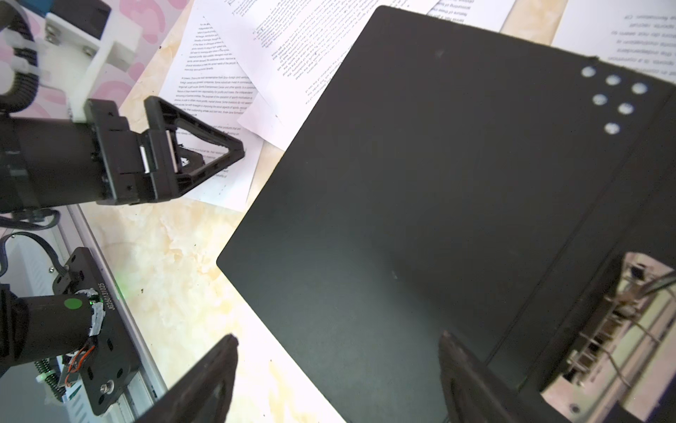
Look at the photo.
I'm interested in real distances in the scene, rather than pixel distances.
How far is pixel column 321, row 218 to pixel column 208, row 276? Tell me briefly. It comes to 140 millimetres.
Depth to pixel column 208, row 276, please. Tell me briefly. It's about 253 millimetres away.
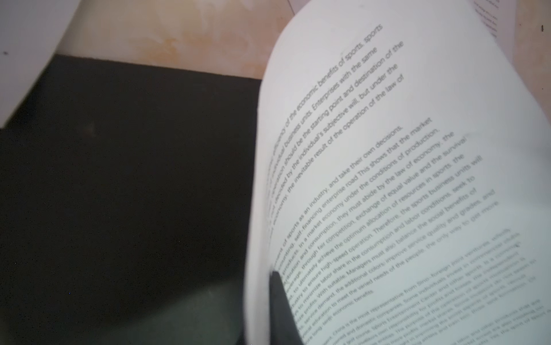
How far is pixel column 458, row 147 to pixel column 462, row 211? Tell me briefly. It comes to 37 millimetres.
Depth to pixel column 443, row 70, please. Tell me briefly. It's about 104 millimetres away.
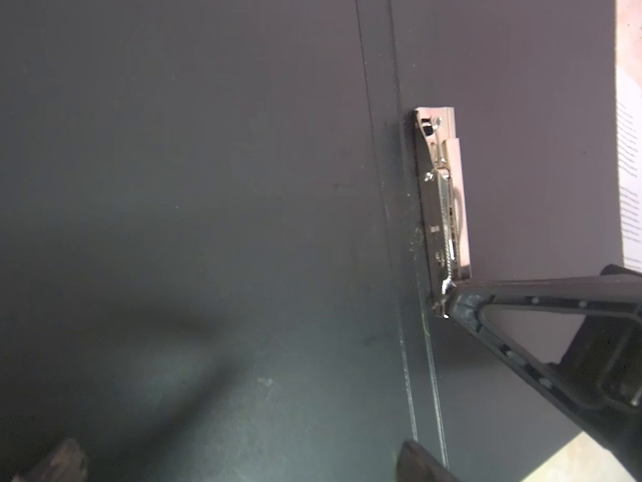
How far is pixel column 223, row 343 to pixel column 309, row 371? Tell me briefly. It comes to 39 millimetres.
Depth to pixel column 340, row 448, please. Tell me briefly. It's about 146 millimetres away.
